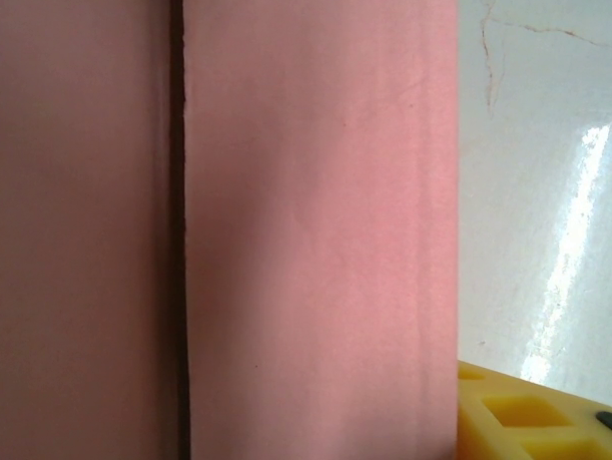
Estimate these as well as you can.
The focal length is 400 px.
Prompt: How far into the scene is the spot at (525, 346), counting from the camera?
A) 33.7 centimetres
B) 10.8 centimetres
C) 15.8 centimetres
D) 23.1 centimetres
Response: C)

Prompt: How far into the scene is the spot at (118, 295), counting from the camera?
A) 4.3 centimetres
B) 6.0 centimetres
Response: B)

Prompt: How far into the scene is the spot at (478, 59), counting from the camera?
A) 8.1 centimetres
B) 33.1 centimetres
C) 16.3 centimetres
Response: C)

Prompt: How far into the scene is the spot at (293, 147), counting from the camera?
A) 37.8 centimetres
B) 10.8 centimetres
C) 5.8 centimetres
D) 20.2 centimetres
Response: C)

